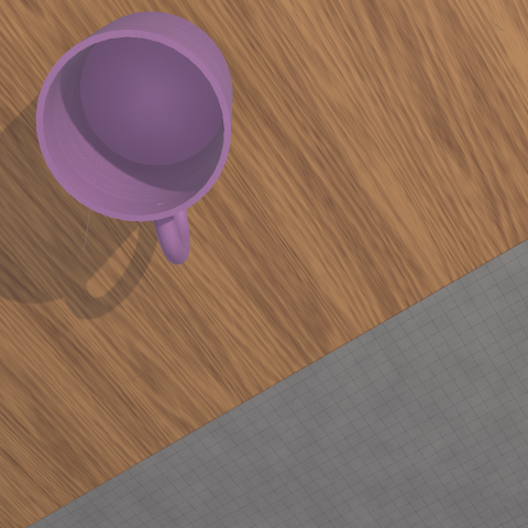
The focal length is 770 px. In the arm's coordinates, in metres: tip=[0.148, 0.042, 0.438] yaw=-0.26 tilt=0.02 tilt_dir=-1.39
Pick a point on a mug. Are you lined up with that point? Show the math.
Mug: at (139, 122)
Going straight down, the gripper lands at: (241, 54)
Gap right in the image ≈ -0.055 m
Gap up in the image ≈ -0.036 m
Image right, in the arm's axes = (cos(yaw), sin(yaw)) = (cos(-0.26), sin(-0.26)) = (0.966, -0.257)
Image up, in the arm's axes = (-sin(yaw), cos(yaw)) = (0.257, 0.966)
Move = gap right × image right + gap up × image up = -0.055 × (0.966, -0.257) + (-0.036) × (0.257, 0.966) = (-0.062, -0.021) m
New position = tip + move = (0.148, 0.042) + (-0.062, -0.021) = (0.086, 0.021) m
Length of the move = √((-0.062)² + (-0.021)²) = 0.065 m
Lined up (within 0.02 m)? 0.065 ≥ 0.02, so no
